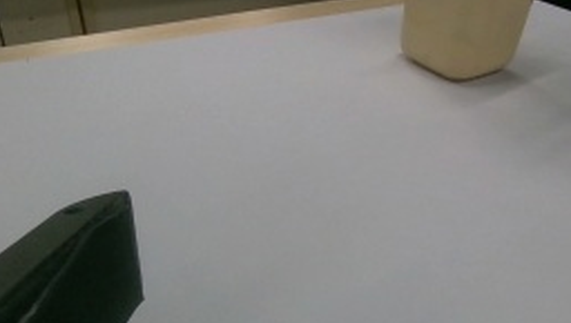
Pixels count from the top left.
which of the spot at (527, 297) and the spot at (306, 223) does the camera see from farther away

the spot at (306, 223)

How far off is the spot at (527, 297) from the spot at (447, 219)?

about 2.3in

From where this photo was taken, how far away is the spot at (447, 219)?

about 10.0in

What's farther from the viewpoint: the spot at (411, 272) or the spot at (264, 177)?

the spot at (264, 177)

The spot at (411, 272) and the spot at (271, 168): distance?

about 4.2in

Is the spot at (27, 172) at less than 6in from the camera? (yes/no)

no

